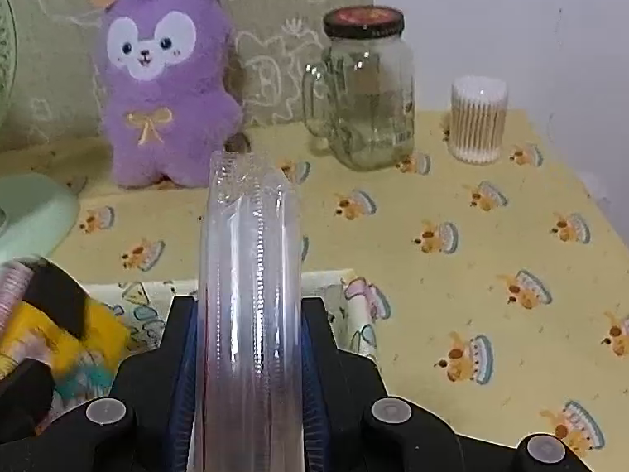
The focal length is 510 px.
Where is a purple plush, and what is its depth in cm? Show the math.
Pixel: (165, 37)
Edge pixels: (103, 77), (225, 67)
Size in the image = √((225 - 103)² + (77 - 67)²) = 122 px
Actual size ≈ 11.8 cm
Distance = focal length · actual size / size in the image = 510 · 11.8 / 122 = 49.3 cm
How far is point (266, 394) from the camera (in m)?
0.098
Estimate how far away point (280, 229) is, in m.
0.111
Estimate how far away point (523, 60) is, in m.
0.518
